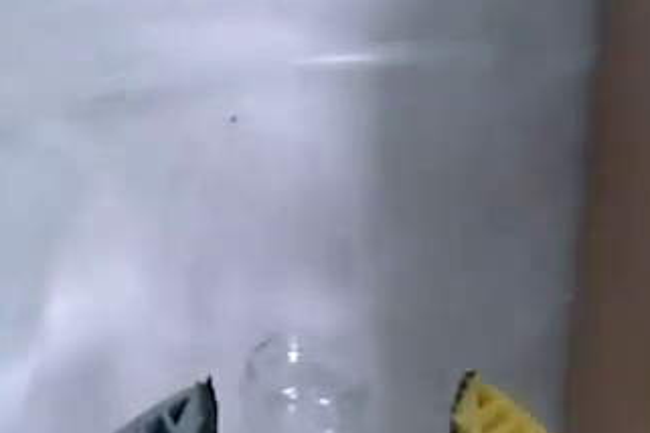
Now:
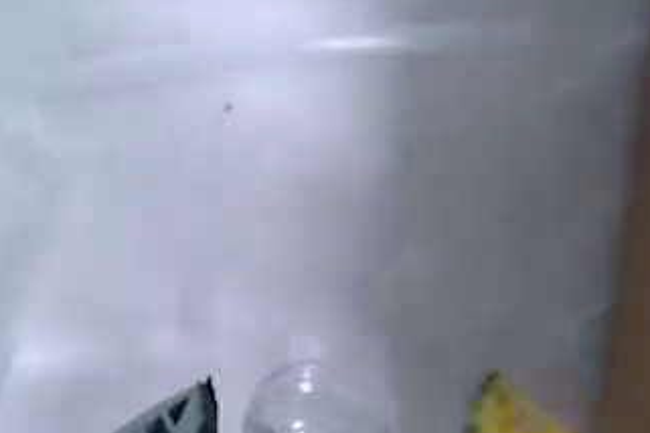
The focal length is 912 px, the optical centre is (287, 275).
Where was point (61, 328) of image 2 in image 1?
[84, 314]
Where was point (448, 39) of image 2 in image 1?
[417, 56]
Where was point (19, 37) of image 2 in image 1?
[52, 57]
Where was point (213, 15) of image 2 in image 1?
[217, 37]
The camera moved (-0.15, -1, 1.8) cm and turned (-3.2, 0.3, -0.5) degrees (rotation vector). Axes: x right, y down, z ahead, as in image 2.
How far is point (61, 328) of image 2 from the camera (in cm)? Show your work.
In image 1: (84, 314)
Lens distortion: small
With the camera's turn undone = (84, 314) rotated by (3.2, -0.3, 0.5) degrees = (79, 261)
Disparity in y = 261 - 328 = -67 px
Pixels from centre = 261 - 275 = -14 px
Depth = (focal length × move down - pixels from centre × move ahead) / disparity = (912 × (-1) - (-14) × 1.8) / (-67) = (-912 - (-25.2)) / (-67) = -886.8 / (-67) = 13.2 cm
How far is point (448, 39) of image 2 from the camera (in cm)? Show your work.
In image 1: (417, 56)
Lens distortion: small
With the camera's turn undone = (417, 56) rotated by (3.2, -0.3, 0.5) degrees = (416, 3)
Disparity in y = 3 - 39 = -36 px
Pixels from centre = 3 - 275 = -272 px
Depth = (focal length × move down - pixels from centre × move ahead) / disparity = (912 × (-1) - (-272) × 1.8) / (-36) = (-912 - (-489.6)) / (-36) = -422.4 / (-36) = 11.7 cm
